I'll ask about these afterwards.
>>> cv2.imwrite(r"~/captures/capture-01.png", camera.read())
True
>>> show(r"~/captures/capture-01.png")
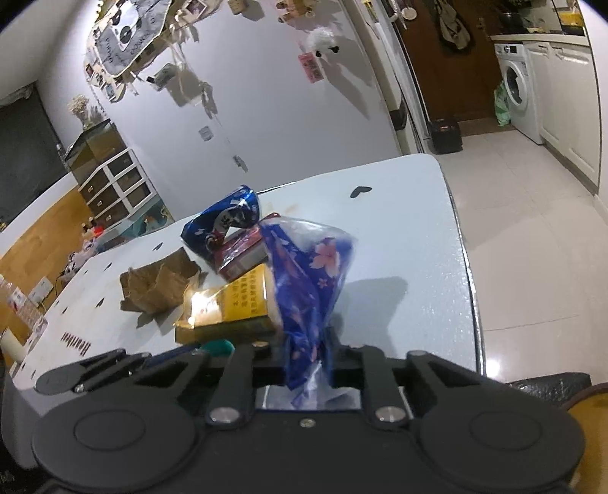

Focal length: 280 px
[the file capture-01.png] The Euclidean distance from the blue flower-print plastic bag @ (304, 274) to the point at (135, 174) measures 55.1 in.
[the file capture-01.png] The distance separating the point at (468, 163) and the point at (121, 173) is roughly 86.0 in.
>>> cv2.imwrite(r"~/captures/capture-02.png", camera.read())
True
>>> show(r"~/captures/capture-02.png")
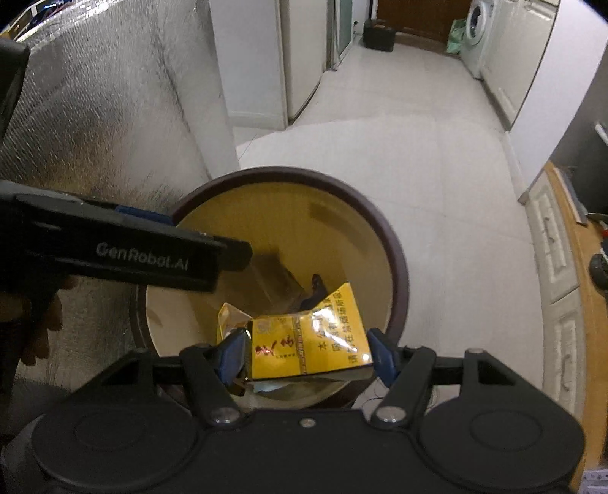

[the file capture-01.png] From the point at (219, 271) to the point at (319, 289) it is 7.0 in.
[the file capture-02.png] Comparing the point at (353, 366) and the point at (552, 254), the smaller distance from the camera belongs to the point at (353, 366).
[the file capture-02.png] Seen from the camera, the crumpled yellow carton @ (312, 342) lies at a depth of 5.1 in.
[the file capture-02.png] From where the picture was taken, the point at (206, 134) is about 15.9 in away.
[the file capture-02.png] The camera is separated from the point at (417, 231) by 34.3 in.
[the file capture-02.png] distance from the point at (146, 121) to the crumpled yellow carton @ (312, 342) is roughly 13.0 in
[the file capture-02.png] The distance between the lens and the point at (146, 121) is 10.8 in.
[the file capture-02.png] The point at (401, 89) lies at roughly 53.5 in from the camera.
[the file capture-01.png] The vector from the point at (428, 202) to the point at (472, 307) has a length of 5.4 in.
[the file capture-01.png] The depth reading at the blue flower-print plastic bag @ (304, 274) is 5.5 in.
